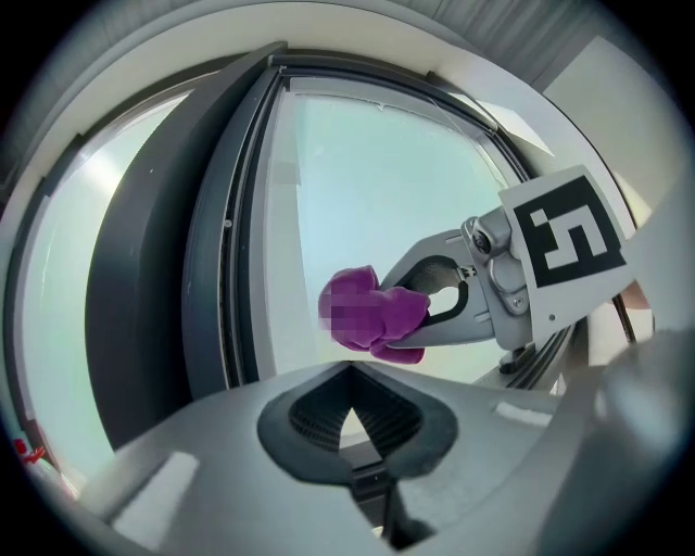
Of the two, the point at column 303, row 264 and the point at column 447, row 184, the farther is the point at column 447, row 184.
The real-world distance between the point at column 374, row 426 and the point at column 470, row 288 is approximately 0.12 metres.
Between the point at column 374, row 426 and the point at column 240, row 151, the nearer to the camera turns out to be the point at column 374, row 426.
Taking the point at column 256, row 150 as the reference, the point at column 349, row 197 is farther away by 0.08 metres.
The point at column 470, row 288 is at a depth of 0.12 metres.
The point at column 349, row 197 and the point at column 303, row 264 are 0.13 metres apart.
